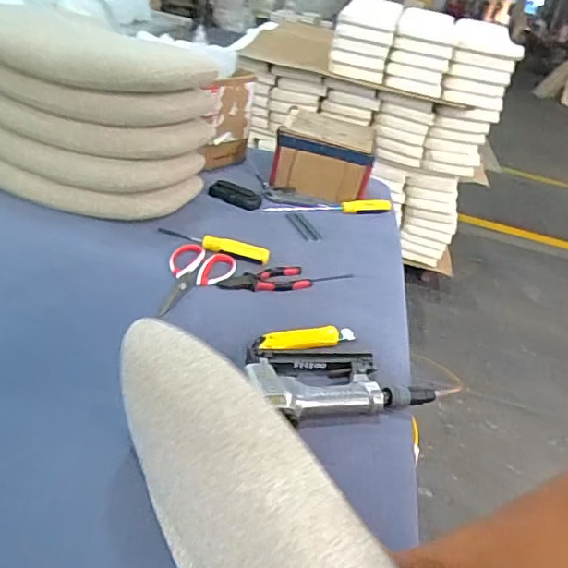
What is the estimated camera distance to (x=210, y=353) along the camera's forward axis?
40.0 cm

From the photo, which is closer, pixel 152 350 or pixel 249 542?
pixel 249 542

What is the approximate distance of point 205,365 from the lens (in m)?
0.387

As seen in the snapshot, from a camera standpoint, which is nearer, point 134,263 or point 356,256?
point 134,263

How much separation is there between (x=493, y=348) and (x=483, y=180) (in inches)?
27.27

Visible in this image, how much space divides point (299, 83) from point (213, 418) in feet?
6.652

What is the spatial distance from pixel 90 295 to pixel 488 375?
5.630 ft

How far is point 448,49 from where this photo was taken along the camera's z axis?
77.48 inches

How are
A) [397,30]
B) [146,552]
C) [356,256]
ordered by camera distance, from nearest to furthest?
[146,552], [356,256], [397,30]

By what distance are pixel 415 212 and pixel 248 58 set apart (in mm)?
959

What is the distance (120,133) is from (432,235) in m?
1.802

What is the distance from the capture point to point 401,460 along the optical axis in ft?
2.068

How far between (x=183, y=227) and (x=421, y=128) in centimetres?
150.7

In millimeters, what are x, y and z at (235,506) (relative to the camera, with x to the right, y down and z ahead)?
(-30, 140, 335)

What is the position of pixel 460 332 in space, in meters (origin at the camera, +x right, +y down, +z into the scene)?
(0.749, 0.204, 2.283)

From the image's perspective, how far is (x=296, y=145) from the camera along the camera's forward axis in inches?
45.02

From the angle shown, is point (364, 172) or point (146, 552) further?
point (364, 172)

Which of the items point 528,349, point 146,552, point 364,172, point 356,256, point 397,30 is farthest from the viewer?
point 528,349

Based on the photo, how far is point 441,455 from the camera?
1.651m

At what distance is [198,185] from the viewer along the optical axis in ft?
3.299

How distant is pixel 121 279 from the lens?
31.47 inches

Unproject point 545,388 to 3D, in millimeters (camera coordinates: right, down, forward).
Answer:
(1004, 401, 2075)

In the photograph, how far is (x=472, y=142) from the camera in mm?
2120
